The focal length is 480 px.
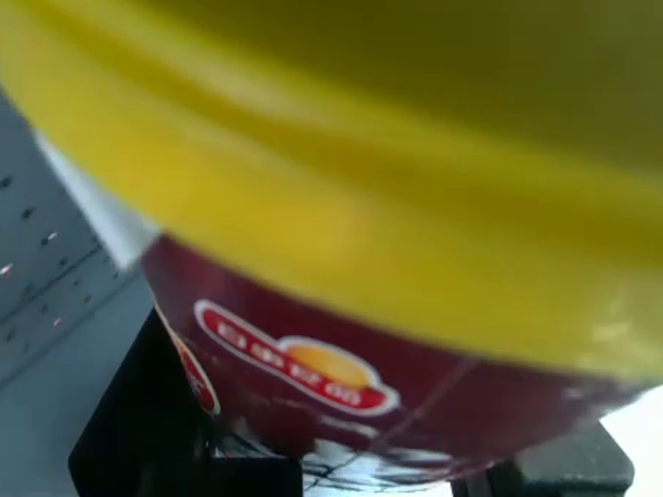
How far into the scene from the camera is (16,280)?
0.831 ft

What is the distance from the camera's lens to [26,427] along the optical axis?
0.917 ft

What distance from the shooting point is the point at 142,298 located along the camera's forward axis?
1.102 feet

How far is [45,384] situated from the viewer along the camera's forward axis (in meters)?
0.294

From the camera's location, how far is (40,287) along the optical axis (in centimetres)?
27.2

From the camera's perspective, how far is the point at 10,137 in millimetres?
205

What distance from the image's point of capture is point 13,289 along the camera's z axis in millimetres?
255

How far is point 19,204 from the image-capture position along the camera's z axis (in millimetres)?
228
